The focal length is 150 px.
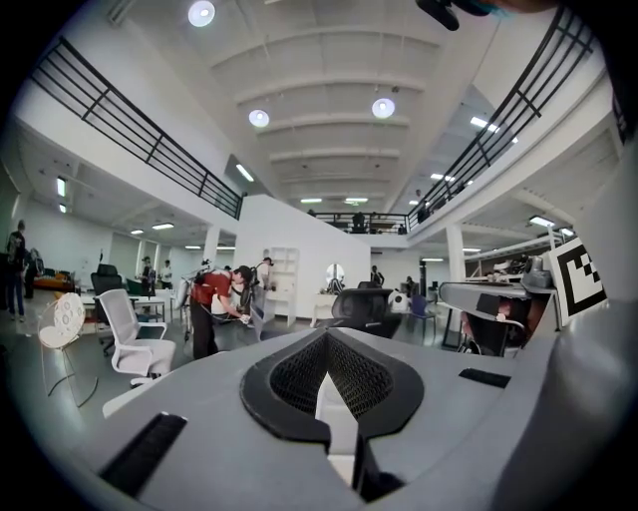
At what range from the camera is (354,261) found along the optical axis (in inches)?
147.25

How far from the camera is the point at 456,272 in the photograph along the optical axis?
99.73 inches

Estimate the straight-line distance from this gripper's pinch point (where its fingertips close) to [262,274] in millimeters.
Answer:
3402

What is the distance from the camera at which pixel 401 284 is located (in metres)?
5.72

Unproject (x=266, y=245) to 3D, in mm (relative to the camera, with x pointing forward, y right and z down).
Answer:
(3927, -1526, -275)

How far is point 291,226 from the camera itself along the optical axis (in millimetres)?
3982

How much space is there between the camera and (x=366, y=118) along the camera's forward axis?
3743 millimetres

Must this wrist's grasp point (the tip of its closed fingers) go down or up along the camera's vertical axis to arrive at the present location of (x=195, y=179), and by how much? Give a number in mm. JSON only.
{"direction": "up", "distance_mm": 1823}

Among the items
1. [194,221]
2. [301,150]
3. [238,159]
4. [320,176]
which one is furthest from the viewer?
[320,176]

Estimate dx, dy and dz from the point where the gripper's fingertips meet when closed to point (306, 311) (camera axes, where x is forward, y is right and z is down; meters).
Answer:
(3.486, -0.420, 1.355)

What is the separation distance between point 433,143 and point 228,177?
7420mm

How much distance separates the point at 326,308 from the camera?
3.43 meters

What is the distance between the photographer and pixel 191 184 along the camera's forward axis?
2597 mm

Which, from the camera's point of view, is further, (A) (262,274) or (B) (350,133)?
(B) (350,133)

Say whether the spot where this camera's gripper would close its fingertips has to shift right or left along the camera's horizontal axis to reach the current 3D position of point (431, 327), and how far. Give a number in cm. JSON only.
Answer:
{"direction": "right", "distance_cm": 251.0}

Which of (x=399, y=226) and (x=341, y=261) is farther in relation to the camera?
(x=399, y=226)

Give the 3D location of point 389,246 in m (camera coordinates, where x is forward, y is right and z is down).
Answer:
(5.026, 2.310, -0.321)

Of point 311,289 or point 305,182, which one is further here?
point 305,182

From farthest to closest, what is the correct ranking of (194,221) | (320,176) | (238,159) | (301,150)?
(320,176) → (301,150) → (238,159) → (194,221)

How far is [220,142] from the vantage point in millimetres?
3149

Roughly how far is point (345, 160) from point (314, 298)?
5.50m

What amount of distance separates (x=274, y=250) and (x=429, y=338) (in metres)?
4.06

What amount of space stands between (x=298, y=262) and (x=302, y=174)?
4813 millimetres

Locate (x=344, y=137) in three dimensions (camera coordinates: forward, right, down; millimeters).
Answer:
(4600, 763, -4251)

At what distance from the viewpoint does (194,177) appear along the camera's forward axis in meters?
2.67

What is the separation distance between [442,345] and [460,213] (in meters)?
2.57

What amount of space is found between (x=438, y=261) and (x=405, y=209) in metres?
3.54
